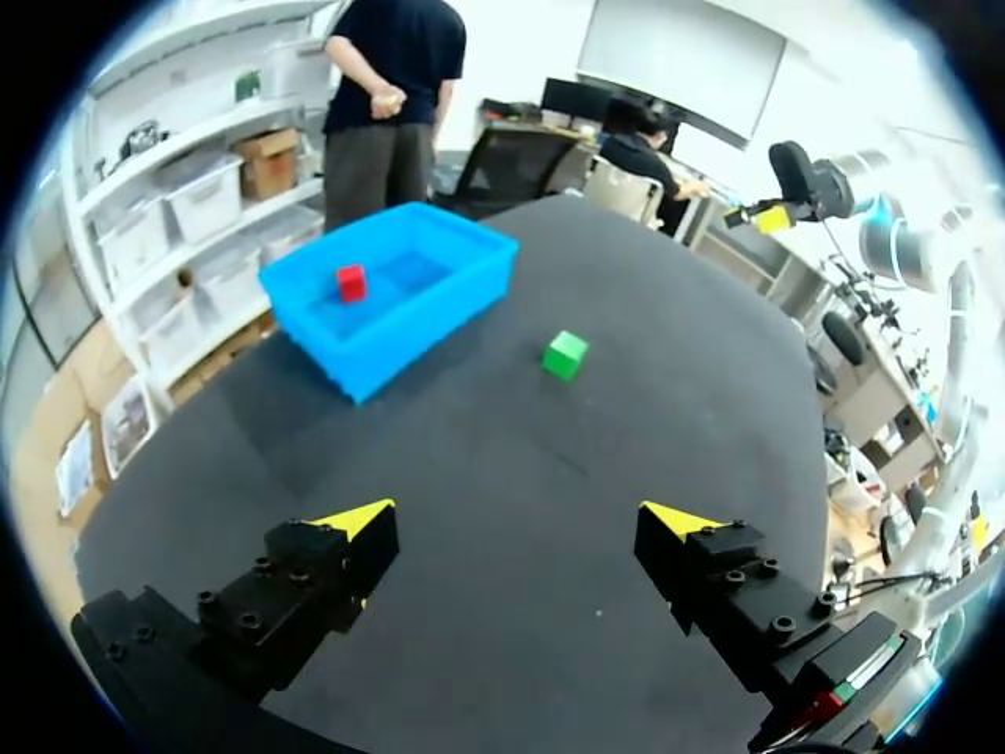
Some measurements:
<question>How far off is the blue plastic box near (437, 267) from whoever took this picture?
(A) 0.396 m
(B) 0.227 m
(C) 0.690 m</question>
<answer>(A)</answer>
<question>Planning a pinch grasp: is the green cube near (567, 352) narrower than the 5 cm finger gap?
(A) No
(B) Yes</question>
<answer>(B)</answer>
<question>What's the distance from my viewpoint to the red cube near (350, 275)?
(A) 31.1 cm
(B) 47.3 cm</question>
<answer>(A)</answer>
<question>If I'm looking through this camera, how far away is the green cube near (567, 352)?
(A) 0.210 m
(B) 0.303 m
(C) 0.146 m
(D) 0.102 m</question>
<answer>(B)</answer>
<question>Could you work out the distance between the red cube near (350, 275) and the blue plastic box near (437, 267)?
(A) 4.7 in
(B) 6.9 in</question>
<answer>(A)</answer>
